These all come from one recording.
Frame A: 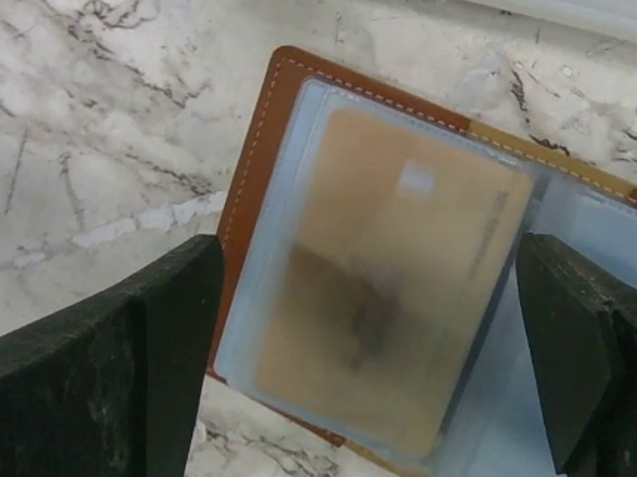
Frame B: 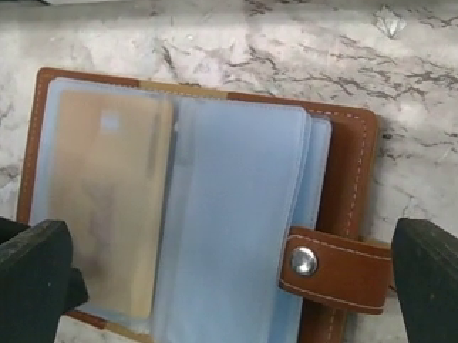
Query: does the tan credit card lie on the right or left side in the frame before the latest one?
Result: Right
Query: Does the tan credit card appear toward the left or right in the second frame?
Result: Left
